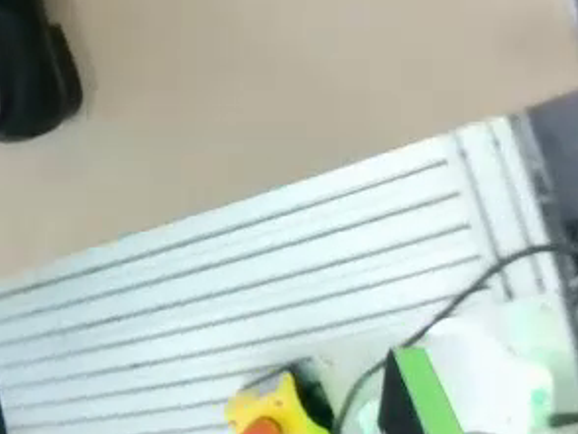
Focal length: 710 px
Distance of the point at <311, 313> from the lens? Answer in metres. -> Roughly 0.692 metres.
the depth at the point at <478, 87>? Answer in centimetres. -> Roughly 45.0 centimetres.
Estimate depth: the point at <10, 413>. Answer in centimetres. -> Roughly 87.1 centimetres.
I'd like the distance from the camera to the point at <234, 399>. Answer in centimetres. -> Roughly 70.3 centimetres.
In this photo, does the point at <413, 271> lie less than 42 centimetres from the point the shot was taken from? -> No.
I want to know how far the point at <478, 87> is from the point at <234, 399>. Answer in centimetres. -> Roughly 40.8 centimetres.
